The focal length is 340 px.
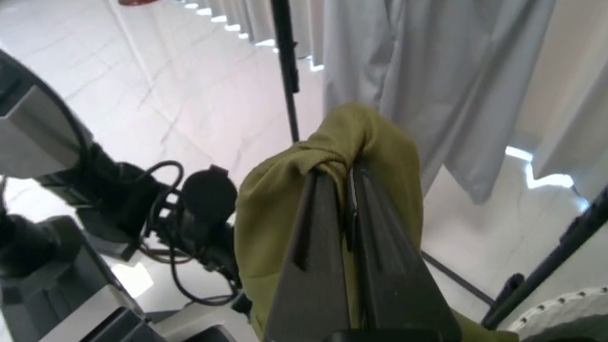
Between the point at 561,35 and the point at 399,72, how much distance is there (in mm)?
735

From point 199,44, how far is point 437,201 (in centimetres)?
174.5

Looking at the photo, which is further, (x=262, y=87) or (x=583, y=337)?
(x=262, y=87)

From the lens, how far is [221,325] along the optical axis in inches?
27.70

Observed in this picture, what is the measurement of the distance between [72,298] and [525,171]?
1361mm

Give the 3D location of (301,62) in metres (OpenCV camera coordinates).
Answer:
(-0.012, -0.597, 1.858)

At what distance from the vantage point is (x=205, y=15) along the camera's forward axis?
240.1cm

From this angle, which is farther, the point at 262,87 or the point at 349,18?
the point at 262,87

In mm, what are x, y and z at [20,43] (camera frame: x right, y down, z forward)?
(-2058, -930, 2466)

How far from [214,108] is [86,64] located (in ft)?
3.56

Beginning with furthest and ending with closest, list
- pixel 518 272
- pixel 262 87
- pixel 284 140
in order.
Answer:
1. pixel 262 87
2. pixel 284 140
3. pixel 518 272

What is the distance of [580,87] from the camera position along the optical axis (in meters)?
0.93

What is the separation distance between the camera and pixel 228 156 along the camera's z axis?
1427 mm

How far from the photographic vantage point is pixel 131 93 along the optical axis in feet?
6.04

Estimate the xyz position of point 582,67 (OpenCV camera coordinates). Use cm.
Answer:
(79.5, -29.7, 93.1)

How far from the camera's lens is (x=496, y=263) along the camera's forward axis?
995 millimetres

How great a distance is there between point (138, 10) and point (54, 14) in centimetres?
82.1

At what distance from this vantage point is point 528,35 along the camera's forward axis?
1.661 ft

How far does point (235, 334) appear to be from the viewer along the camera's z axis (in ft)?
2.27

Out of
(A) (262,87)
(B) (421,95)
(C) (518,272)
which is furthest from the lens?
(A) (262,87)

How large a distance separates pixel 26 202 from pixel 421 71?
4.909 ft

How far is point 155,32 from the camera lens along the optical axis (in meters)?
2.30

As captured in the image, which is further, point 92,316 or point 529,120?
point 529,120
